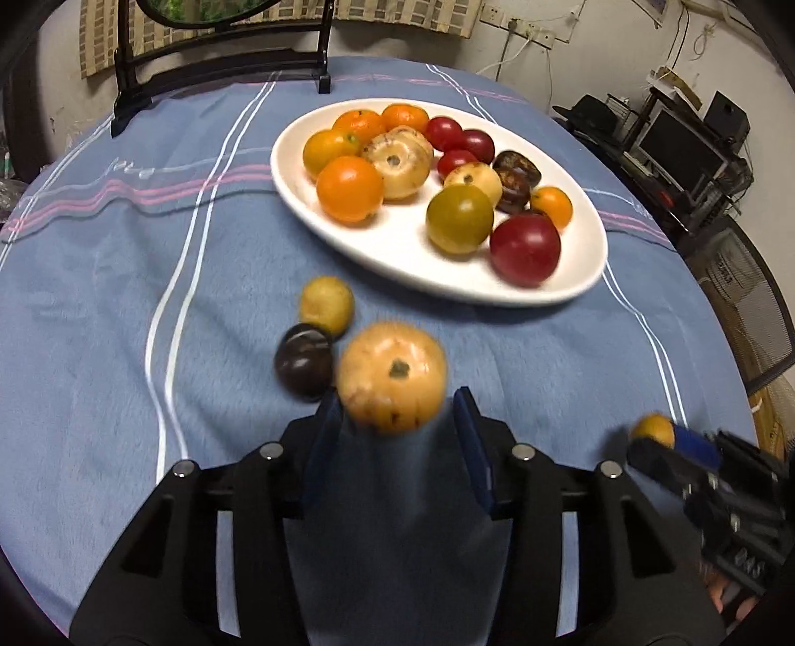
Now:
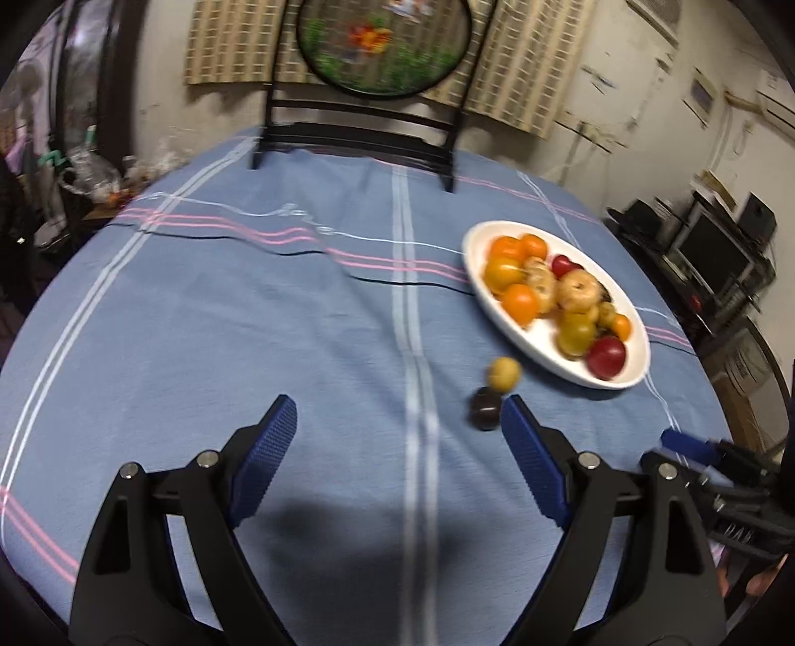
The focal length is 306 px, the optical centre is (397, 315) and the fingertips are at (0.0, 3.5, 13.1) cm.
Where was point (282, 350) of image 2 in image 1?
[69, 323]
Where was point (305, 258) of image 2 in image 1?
[105, 212]
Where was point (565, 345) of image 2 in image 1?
[438, 237]
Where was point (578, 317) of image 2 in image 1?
[455, 189]
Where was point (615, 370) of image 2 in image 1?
[544, 269]
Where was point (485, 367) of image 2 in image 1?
[296, 294]
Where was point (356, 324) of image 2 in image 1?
[116, 273]
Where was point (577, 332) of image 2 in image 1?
[455, 212]
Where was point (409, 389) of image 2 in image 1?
[151, 345]
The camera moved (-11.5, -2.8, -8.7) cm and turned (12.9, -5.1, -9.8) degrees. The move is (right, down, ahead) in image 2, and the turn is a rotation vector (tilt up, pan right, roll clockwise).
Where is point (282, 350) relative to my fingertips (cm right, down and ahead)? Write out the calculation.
Match in image 1: (69, 323)
Lens distortion: too large to triangulate
Estimated depth: about 20.8 cm
Right of the camera: about -8.2 cm
Down from the camera: about 2.5 cm
From the fingertips = (right, down, depth) - fingertips = (-8.2, 2.5, 20.8) - (0.0, 3.5, 13.1) = (-8.2, -1.0, 7.7) cm
Would closing now pinch that exact spot? no
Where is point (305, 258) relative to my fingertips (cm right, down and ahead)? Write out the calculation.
Match in image 1: (105, 212)
Lens distortion: too large to triangulate
Estimated depth: about 26.6 cm
Right of the camera: about -8.3 cm
Down from the camera: about -5.2 cm
From the fingertips = (right, down, depth) - fingertips = (-8.3, -5.2, 26.6) - (0.0, 3.5, 13.1) = (-8.3, -8.7, 13.5) cm
Would closing now pinch that exact spot? no
